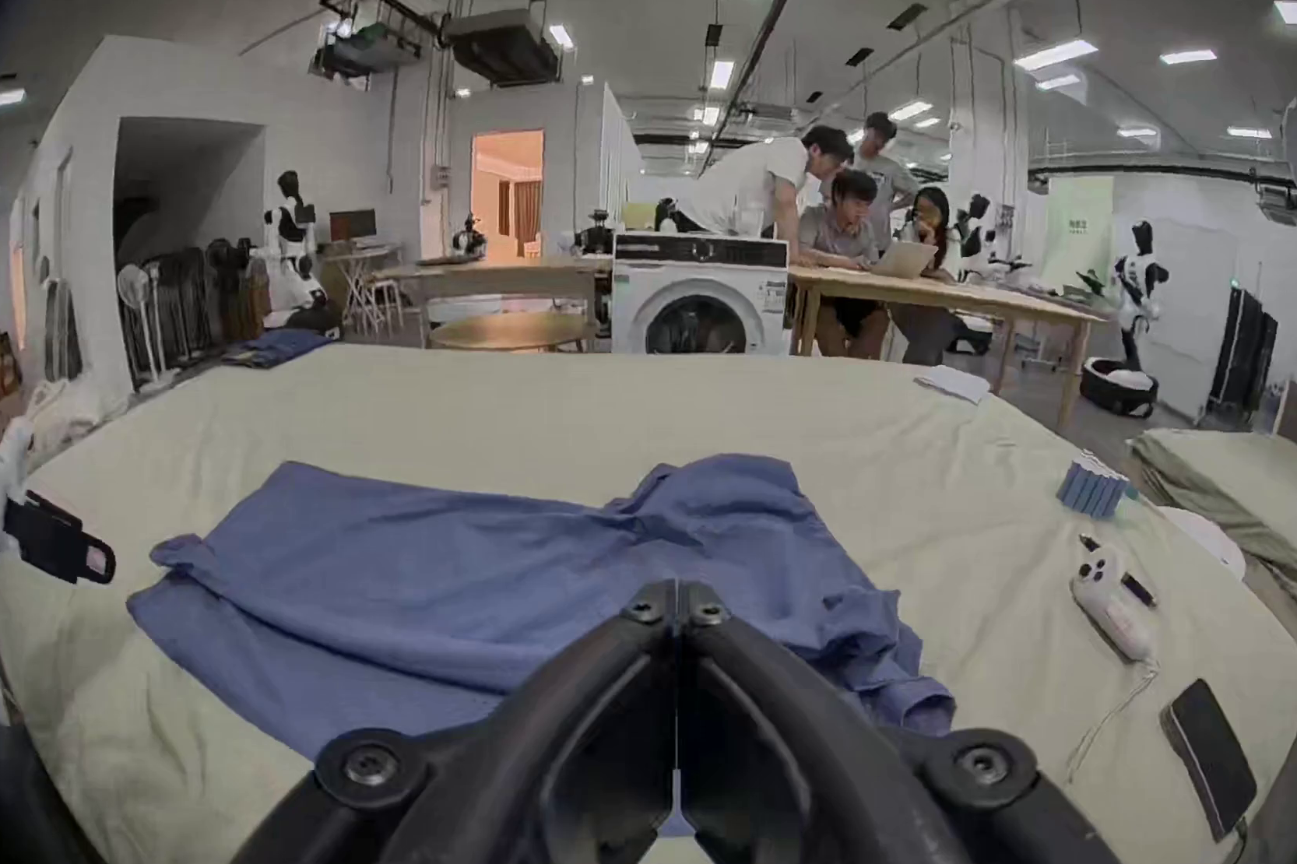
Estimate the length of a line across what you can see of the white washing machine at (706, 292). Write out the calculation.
True span ≈ 57.9 cm
Edges: (612, 292), (786, 293)
Span in the image = √((786 - 612)² + (293 - 292)²) = 174 px
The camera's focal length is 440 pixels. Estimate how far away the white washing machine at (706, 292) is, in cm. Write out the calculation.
Distance from the camera = focal length · true span / span in the image = 440 · 57.9 / 174 = 146.4 cm
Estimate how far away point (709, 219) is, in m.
1.834
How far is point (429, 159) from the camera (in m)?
4.971
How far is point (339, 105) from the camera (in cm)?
373.5
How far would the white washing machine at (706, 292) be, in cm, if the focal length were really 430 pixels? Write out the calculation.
Distance from the camera = focal length · true span / span in the image = 430 · 57.9 / 174 = 143.1 cm
